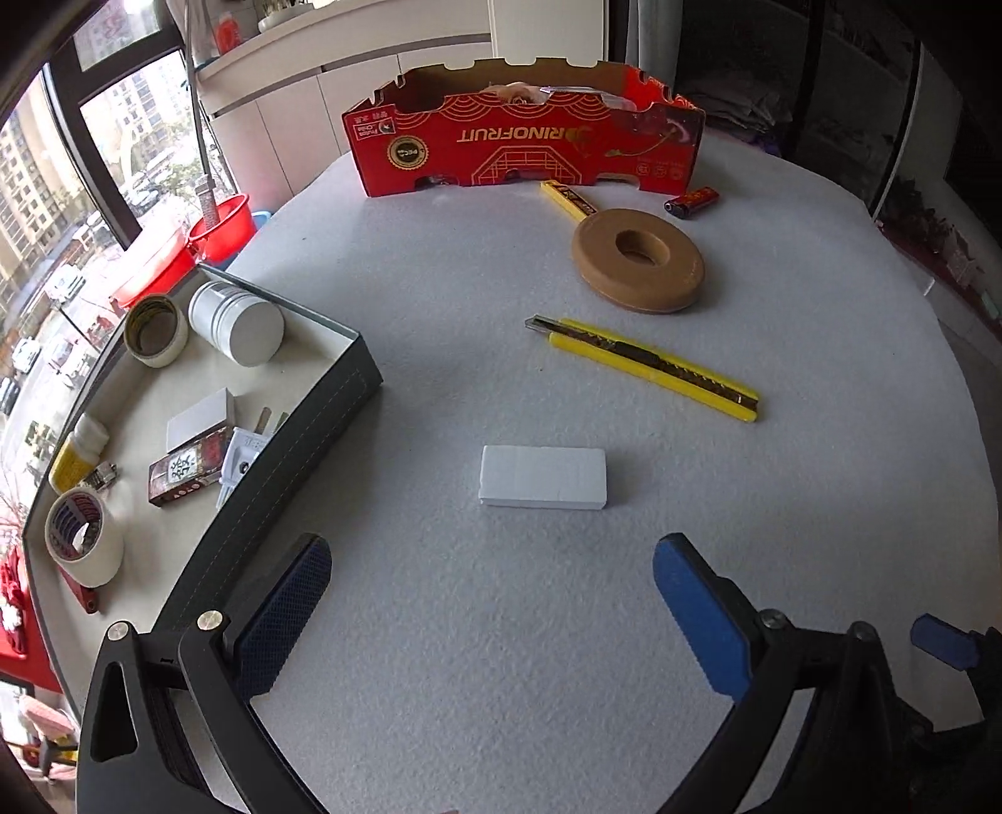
<question>Would the lens need a longer focus distance for the white rectangular block at (543, 478) than for the small red battery at (692, 201)?</question>
<answer>No</answer>
<question>Turned upside down by a half turn, would the image show the grey tray at (301, 432) in its right half?</question>
<answer>Yes</answer>
<question>To centre the grey tray at (301, 432) in view, should the wrist camera pan right or left?</question>
<answer>Left</answer>
<question>With depth measured from the camera, does `depth(the small red battery at (692, 201)) < depth(the white rectangular block at (543, 478))` hold?</question>
<answer>No</answer>
<question>In a NumPy image array indexed as img[row, col] with row 0 at the top, is the row index of the small red battery at (692, 201) larger than that of the white rectangular block at (543, 478)?</question>
<answer>No</answer>
